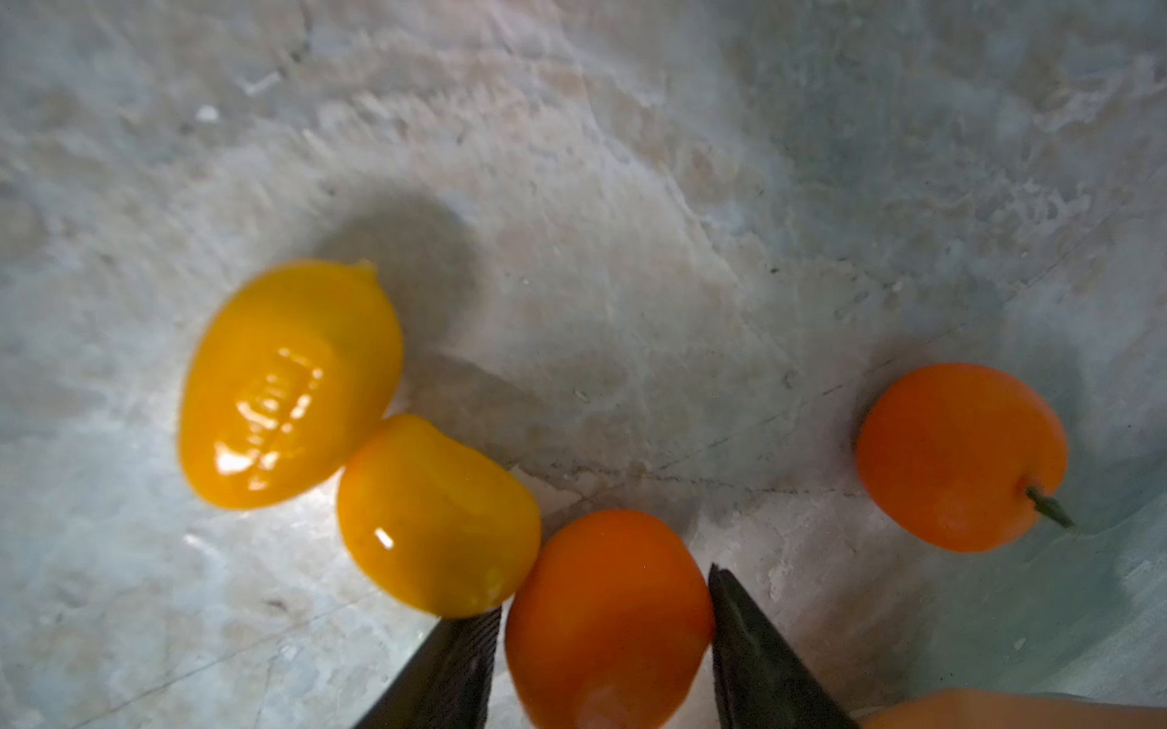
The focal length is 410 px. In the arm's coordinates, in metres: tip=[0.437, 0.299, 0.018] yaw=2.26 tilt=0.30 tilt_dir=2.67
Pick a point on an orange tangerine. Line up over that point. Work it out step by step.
Orange tangerine: pixel (609, 630)
Going straight down, the gripper lands at: (595, 593)
Error right in the picture ~ -0.002 m
Error up in the picture ~ 0.011 m (measured in the arm's xy plane; from this camera angle, the point appears below the landing spot)
Picture right, in the arm's axes = (cos(yaw), sin(yaw)) = (cos(2.26), sin(2.26)) = (-0.636, 0.772)
Picture up, in the arm's axes = (-sin(yaw), cos(yaw)) = (-0.772, -0.636)
Move = error right * picture right + error up * picture up = -0.002 * (-0.636, 0.772) + 0.011 * (-0.772, -0.636) = (-0.007, -0.009) m
Goal = tip + move = (0.437, 0.299) + (-0.007, -0.009) = (0.430, 0.290) m
Length of the move = sqrt((-0.007)**2 + (-0.009)**2) = 0.011 m
Lined up before moving (within 0.02 m)? 0.011 < 0.02, so yes
